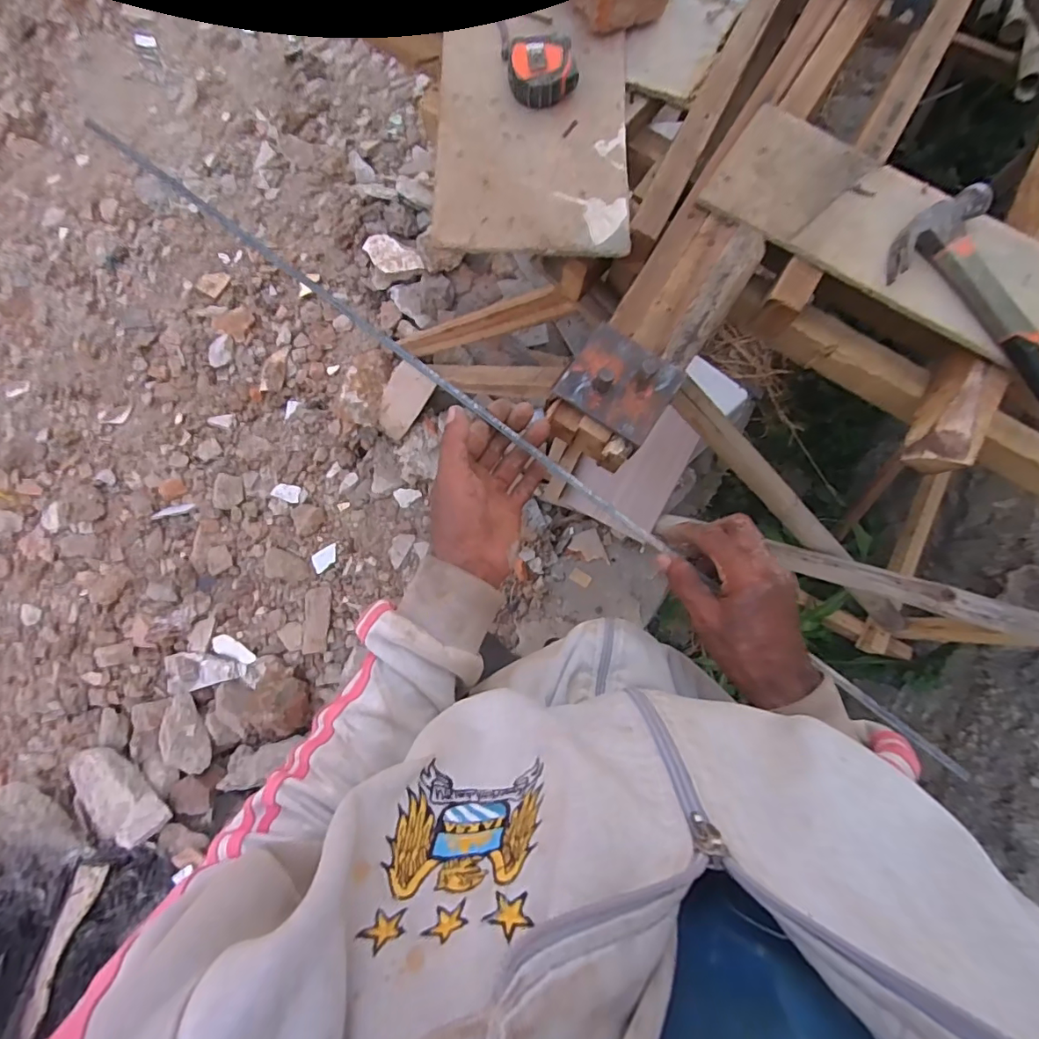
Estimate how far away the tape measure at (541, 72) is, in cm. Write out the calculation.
Edges: (506, 70), (578, 71)
Real size ~ 7.5 cm
Size in the image = sqrt((578 - 506)**2 + (71 - 70)**2) = 72 px
Focal length ~ 500 px
Distance = focal length * real size / size in the image = 500 * 7.5 / 72 = 52.1 cm
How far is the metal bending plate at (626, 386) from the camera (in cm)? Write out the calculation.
Edges: (575, 355), (663, 411)
Real size ~ 9.8 cm
Size in the image = sqrt((663 - 575)**2 + (411 - 355)**2) = 104 px
Distance = focal length * real size / size in the image = 500 * 9.8 / 104 = 47.1 cm
